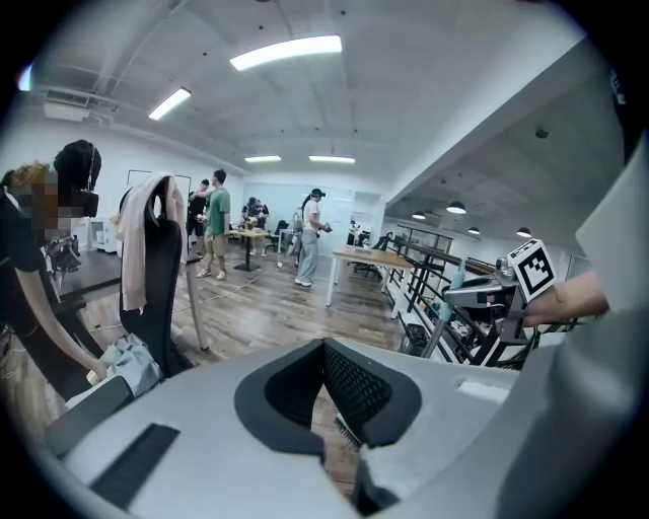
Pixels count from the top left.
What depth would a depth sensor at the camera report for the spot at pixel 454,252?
6.37 metres
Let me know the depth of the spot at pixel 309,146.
4.29 metres
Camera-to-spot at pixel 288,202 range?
5.30 metres
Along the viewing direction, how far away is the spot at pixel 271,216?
5.50 metres
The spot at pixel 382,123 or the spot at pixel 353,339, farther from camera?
the spot at pixel 382,123
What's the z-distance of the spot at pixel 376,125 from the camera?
2.92 metres
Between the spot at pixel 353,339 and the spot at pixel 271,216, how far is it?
5.26 metres
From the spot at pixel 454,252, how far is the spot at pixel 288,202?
8.12 metres
